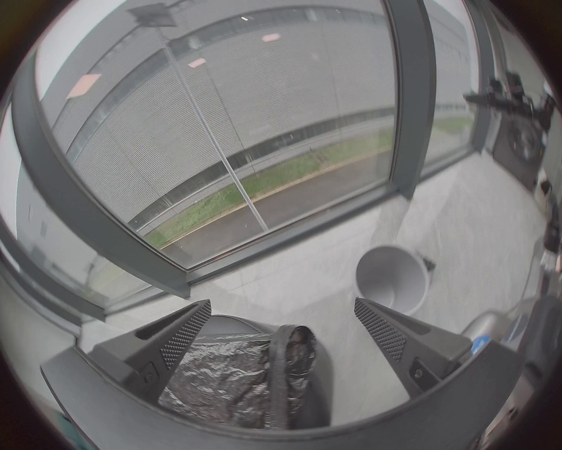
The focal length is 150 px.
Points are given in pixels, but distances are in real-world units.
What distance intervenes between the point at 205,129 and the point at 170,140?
12.2 cm

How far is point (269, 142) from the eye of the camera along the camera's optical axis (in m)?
0.507

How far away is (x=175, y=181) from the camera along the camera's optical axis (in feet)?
1.562

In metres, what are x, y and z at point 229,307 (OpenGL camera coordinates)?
(-0.240, -0.383, -0.630)

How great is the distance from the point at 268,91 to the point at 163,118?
0.337 metres

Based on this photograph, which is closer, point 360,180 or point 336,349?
point 336,349

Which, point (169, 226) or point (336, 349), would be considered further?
point (169, 226)

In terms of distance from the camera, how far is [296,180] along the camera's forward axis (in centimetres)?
65.6

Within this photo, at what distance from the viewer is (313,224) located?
757 mm

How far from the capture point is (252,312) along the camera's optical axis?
1.961ft

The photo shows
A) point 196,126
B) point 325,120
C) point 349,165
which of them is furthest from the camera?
point 349,165

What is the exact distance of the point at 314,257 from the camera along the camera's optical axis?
0.686m

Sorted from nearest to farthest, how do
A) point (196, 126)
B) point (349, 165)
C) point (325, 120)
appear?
point (196, 126)
point (325, 120)
point (349, 165)

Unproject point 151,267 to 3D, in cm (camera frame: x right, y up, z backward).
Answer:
(-60.6, -19.7, -55.6)

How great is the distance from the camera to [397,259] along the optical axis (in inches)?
17.31

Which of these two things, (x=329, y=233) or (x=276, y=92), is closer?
(x=276, y=92)

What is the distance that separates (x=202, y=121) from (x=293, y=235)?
23.99 inches

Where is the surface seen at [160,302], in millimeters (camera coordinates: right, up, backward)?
(-740, -474, -709)

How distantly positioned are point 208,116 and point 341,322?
858 millimetres

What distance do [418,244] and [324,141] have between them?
0.653 metres

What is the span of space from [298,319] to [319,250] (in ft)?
1.051

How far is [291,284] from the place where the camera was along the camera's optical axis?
2.102 ft

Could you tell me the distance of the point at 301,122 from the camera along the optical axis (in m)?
0.485
